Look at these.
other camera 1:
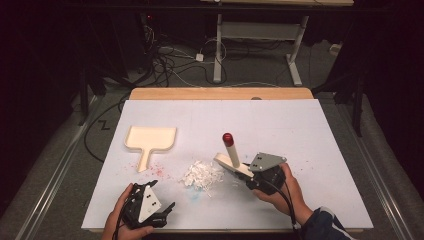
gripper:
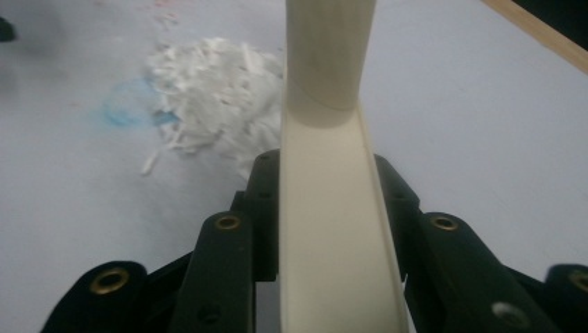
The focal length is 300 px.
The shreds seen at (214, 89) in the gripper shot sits 21.3 centimeters from the camera.
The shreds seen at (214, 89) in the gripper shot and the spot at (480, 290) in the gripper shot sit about 19.8 centimeters from each other.
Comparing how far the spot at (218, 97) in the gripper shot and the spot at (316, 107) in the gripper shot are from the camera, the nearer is the spot at (316, 107) in the gripper shot.
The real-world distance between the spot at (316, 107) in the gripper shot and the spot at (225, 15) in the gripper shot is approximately 21.1 centimeters.
